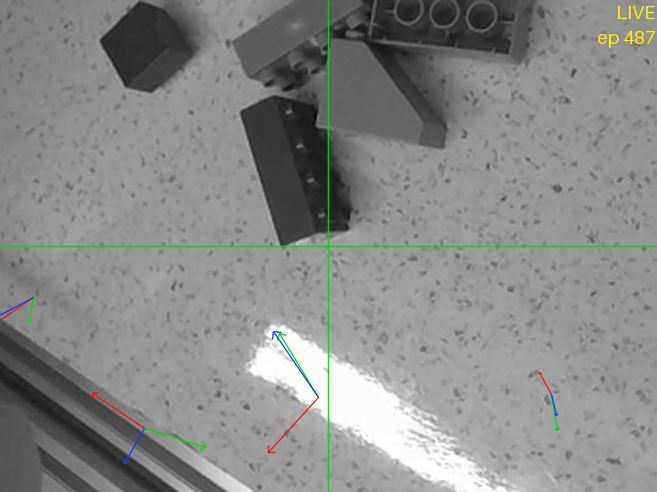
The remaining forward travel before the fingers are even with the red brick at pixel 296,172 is 22.1 cm.
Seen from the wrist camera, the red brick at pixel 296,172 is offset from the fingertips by 4.6 cm to the left.
